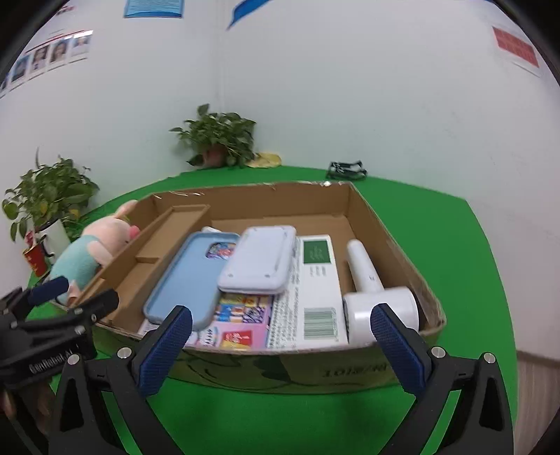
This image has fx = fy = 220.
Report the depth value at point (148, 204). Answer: 18.0 inches
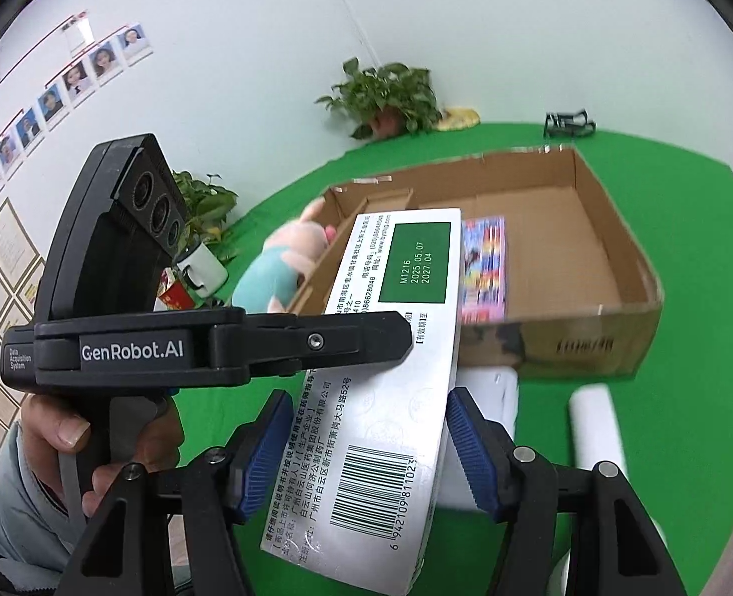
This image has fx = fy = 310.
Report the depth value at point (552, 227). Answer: 14.9 inches
